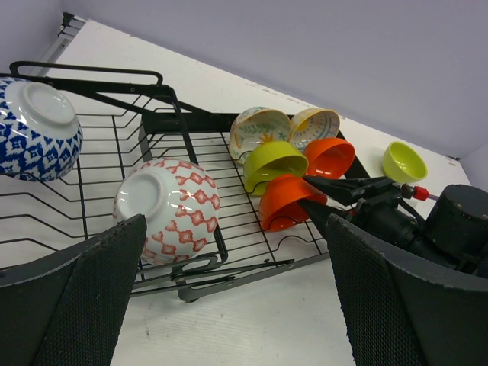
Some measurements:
<question>quick check: the blue-and-white bowl at 41,135 left or right of the tool tip
Options: right | left</question>
<answer>left</answer>
<question>How far are you from the orange bowl at 280,191? Measure from the fingertips.
Options: 13.6 cm | 29.0 cm</question>
<answer>29.0 cm</answer>
<question>Distance the end effector must still advance to draw level with the blue-and-white bowl at 41,135?
Options: 8.7 cm | 13.7 cm</question>
<answer>13.7 cm</answer>
<question>How big is the sideways gap from the hand to the dish rack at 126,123, and which way?
Options: right 19.8 cm | left 19.8 cm</question>
<answer>left 19.8 cm</answer>
<question>Tell me whether the jaws would still fall short of the dish rack once pushed 20 cm along their axis.
Options: No | Yes</question>
<answer>Yes</answer>
